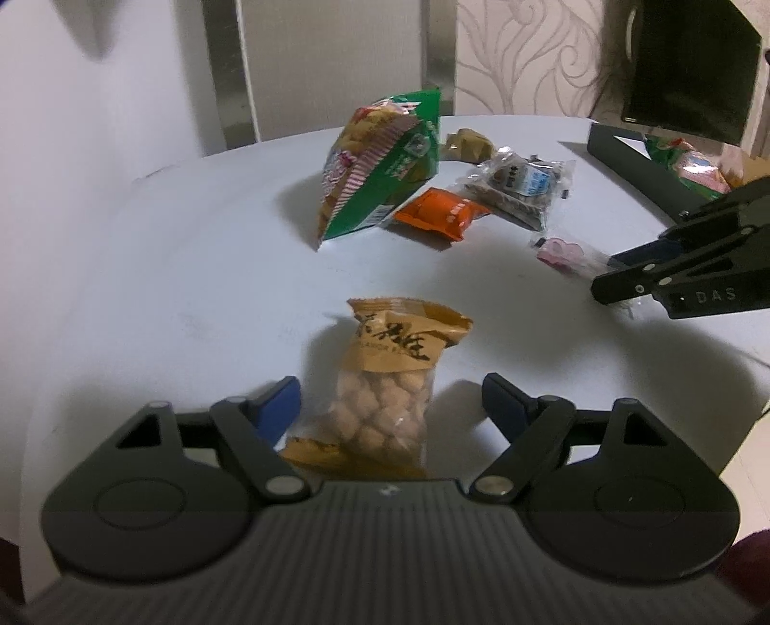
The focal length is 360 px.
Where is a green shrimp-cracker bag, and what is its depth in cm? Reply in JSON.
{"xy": [383, 155], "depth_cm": 19.9}
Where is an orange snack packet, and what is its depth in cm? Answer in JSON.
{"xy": [442, 211], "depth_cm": 24.0}
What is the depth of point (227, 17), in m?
0.35
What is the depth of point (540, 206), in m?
0.26
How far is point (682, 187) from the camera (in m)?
0.26
